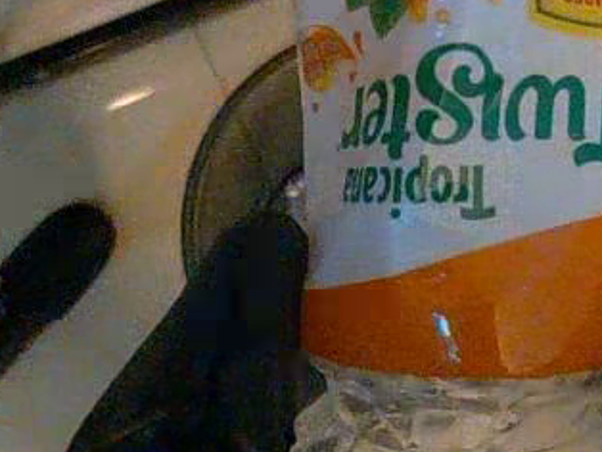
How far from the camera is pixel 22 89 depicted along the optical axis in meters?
0.678

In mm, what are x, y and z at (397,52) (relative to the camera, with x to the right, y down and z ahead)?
(10, -17, 77)

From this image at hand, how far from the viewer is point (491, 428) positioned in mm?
76

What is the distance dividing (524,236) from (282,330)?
0.025 meters

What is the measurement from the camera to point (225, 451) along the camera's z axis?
0.224ft

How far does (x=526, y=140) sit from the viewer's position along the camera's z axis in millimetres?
73

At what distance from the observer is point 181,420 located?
0.067 metres

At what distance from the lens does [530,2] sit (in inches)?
2.84

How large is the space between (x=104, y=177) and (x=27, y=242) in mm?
80

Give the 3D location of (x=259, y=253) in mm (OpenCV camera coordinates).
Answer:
(-4, 3, 82)

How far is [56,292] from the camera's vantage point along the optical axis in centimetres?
66.4

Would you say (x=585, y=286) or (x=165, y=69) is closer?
(x=585, y=286)

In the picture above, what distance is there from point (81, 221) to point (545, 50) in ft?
2.076

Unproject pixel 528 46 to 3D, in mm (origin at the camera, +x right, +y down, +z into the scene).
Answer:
(22, -17, 73)

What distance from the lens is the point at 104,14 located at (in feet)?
2.163

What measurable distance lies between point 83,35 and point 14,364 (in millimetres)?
280

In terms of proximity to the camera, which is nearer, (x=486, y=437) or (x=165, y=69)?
(x=486, y=437)

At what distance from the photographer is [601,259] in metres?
0.075

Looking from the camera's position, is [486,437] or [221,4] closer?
[486,437]

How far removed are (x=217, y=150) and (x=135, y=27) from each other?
0.214 meters

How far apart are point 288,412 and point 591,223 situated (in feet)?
0.114
